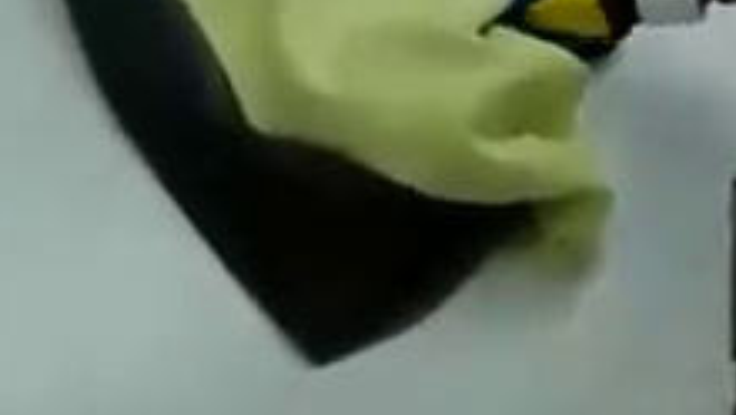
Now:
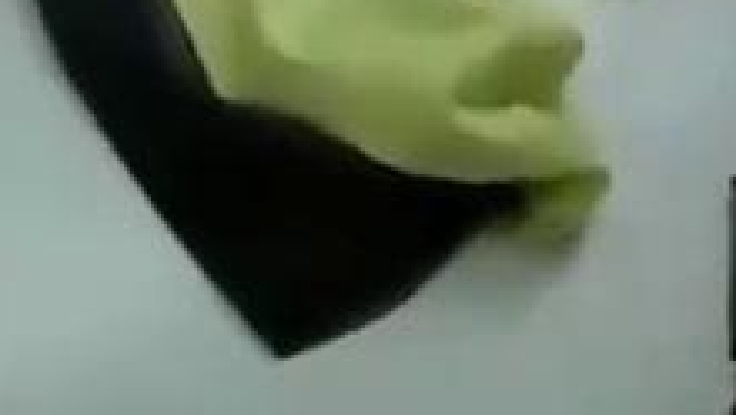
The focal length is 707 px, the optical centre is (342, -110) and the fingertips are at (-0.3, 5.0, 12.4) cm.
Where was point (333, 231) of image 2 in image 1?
[361, 252]
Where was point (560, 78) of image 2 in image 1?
[569, 106]
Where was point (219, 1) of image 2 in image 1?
[251, 44]
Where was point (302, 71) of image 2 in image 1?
[330, 106]
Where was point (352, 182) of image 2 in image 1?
[378, 204]
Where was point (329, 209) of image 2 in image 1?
[357, 231]
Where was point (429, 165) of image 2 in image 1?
[449, 189]
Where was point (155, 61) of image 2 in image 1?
[194, 100]
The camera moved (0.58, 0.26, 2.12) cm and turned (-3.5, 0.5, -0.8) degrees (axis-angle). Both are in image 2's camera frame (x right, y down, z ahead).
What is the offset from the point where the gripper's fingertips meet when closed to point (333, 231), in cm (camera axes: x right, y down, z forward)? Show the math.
In image 1: (361, 252)
Lens distortion: too large to triangulate
Estimated depth ~ 20.4 cm
Right of the camera ~ -0.3 cm
Down from the camera ~ 10.7 cm
Offset = (right, down, depth) - fingertips = (-0.3, 10.7, 20.4) - (-0.3, 5.0, 12.4) = (0.0, 5.7, 8.0) cm
Would closing now pinch that exact spot? no
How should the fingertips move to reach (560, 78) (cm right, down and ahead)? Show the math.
In image 1: (569, 106)
Lens distortion: too large to triangulate
Estimated depth ~ 23.1 cm
Right of the camera ~ 7.6 cm
Down from the camera ~ 6.5 cm
Offset = (right, down, depth) - fingertips = (7.6, 6.5, 23.1) - (-0.3, 5.0, 12.4) = (7.9, 1.5, 10.7) cm
Would closing now pinch that exact spot? no
